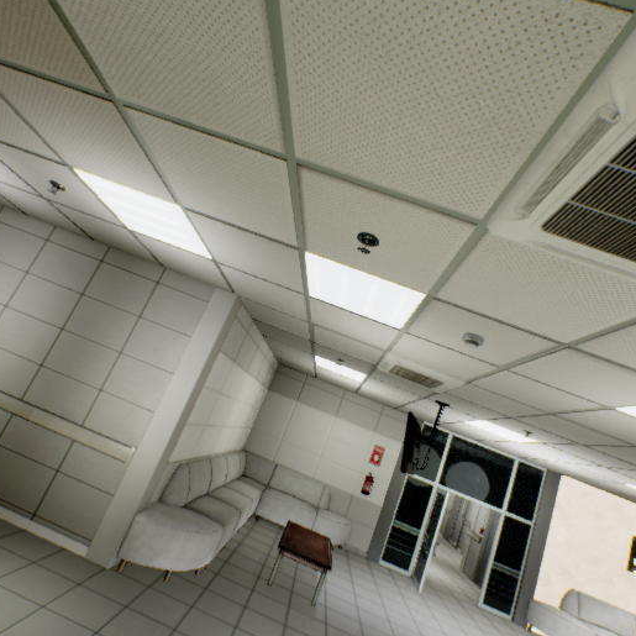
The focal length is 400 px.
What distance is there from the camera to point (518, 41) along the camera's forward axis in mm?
1121

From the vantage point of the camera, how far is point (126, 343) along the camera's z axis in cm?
484

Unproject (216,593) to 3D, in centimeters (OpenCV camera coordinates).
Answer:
(-117, 320, 448)

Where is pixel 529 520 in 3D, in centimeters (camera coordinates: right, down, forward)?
(479, 461, 877)

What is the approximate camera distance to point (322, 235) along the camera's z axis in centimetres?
262

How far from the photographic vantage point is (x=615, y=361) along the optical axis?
2673 mm

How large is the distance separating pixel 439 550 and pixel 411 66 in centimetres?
1527

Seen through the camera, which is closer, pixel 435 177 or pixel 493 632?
pixel 435 177

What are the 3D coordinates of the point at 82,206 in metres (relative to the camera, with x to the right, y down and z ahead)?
(-2.38, -1.11, 4.05)

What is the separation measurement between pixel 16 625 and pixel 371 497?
721 cm

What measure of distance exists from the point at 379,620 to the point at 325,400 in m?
4.71

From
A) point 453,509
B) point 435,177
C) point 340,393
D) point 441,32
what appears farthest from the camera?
point 453,509

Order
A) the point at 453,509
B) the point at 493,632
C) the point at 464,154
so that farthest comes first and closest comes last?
the point at 453,509 → the point at 493,632 → the point at 464,154

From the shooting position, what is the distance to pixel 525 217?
1663 millimetres

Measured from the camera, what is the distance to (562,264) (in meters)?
1.94

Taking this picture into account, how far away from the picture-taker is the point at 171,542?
169 inches

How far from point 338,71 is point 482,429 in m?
7.23

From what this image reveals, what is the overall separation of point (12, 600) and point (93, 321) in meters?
2.89

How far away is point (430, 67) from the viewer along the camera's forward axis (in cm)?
129

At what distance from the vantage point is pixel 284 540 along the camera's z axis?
561 centimetres

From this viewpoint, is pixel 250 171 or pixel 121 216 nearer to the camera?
pixel 250 171

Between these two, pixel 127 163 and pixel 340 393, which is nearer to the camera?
pixel 127 163

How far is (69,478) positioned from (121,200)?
317cm
